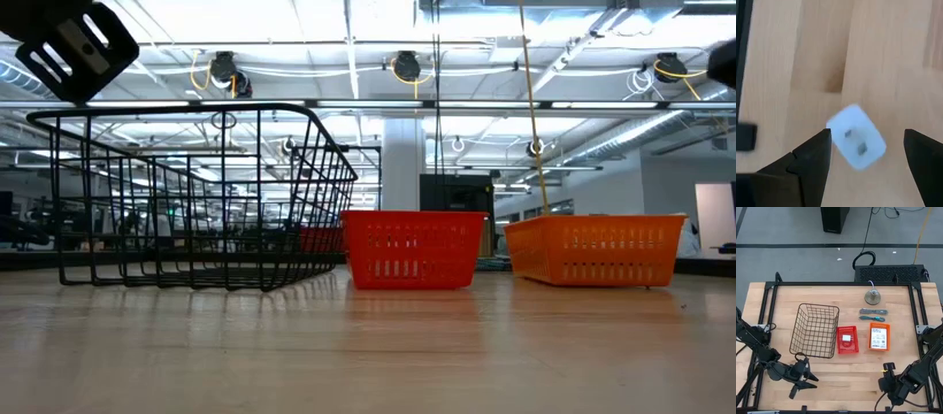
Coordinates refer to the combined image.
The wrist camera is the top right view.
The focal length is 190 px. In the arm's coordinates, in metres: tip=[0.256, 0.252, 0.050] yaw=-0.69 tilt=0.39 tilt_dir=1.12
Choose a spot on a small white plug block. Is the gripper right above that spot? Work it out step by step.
Small white plug block: at (856, 138)
Where the gripper would land: (866, 126)
Offset right in the picture: about -0.009 m
Offset up in the picture: about -0.010 m
Picture right, in the arm's axes = (cos(yaw), sin(yaw)) = (cos(-0.69), sin(-0.69)) = (0.771, -0.637)
Picture up, in the arm's axes = (-sin(yaw), cos(yaw)) = (0.637, 0.771)
Move = offset right * picture right + offset up * picture up = -0.009 * (0.771, -0.637) + (-0.010) * (0.637, 0.771) = (-0.013, -0.002) m
Target = tip + move = (0.256, 0.252) + (-0.013, -0.002) = (0.243, 0.250) m
Distance to move = sqrt((-0.013)^2 + (-0.002)^2) = 0.013 m
Lined up (within 0.02 m)? 0.013 < 0.02, so yes
